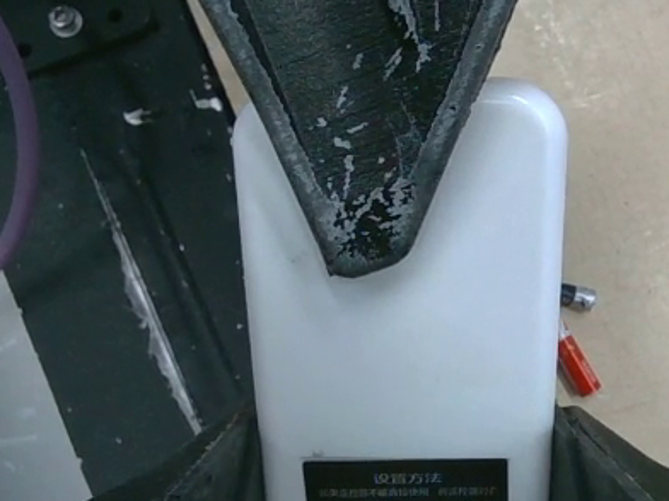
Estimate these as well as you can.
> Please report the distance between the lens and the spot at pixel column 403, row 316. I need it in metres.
Estimated at 0.124 m.
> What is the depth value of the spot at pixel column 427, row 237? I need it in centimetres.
About 12.0 cm.
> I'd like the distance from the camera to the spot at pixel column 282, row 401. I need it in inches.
5.1 in.
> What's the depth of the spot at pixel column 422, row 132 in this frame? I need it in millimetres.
It's about 107 mm away.
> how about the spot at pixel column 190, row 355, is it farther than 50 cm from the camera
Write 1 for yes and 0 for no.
0
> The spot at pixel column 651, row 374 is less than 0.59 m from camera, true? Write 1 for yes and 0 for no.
1
